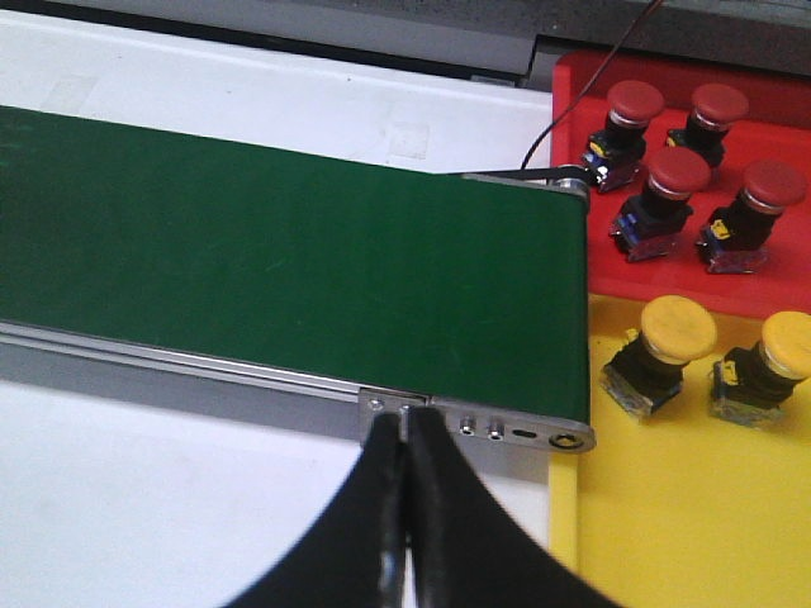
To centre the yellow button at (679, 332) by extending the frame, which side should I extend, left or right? right
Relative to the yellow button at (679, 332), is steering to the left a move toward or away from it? away from
